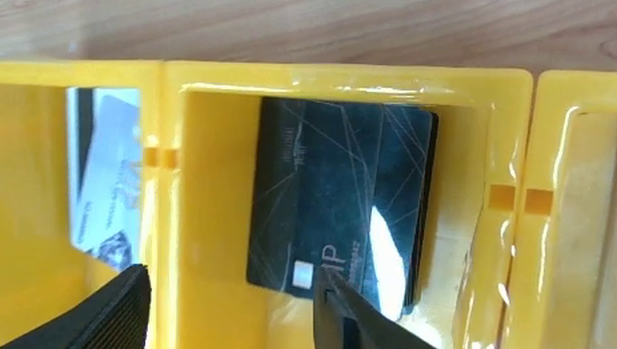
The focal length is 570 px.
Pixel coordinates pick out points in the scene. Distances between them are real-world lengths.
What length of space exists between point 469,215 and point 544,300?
0.256 feet

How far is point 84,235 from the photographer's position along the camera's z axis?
0.30 metres

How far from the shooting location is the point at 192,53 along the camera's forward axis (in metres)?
0.29

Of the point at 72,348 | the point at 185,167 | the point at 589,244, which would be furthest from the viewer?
the point at 589,244

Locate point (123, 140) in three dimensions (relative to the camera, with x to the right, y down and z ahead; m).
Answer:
(-0.092, -0.017, 0.280)

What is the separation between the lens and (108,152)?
285 mm

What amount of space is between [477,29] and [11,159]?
8.68 inches

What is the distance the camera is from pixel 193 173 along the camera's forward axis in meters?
0.21

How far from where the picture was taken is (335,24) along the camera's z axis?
257mm

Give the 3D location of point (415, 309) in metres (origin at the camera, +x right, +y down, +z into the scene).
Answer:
(0.046, 0.059, 0.253)

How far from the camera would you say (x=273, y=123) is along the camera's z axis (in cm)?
24.5

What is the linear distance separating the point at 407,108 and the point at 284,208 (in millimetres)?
66

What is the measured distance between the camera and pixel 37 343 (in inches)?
3.48

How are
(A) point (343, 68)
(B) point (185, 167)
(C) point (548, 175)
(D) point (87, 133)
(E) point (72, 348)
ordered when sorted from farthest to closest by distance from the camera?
(D) point (87, 133)
(B) point (185, 167)
(A) point (343, 68)
(C) point (548, 175)
(E) point (72, 348)

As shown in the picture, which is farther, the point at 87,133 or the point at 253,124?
the point at 87,133

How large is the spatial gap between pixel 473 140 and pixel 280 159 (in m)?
0.08

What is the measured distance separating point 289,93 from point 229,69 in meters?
0.02

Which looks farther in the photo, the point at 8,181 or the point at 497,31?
the point at 8,181

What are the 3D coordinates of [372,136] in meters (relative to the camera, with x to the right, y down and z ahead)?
(0.025, -0.015, 0.231)

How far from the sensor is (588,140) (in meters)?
0.22

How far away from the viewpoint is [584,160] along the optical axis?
223 millimetres

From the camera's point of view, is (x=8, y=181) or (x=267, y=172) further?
(x=8, y=181)

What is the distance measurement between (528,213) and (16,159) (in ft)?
0.77
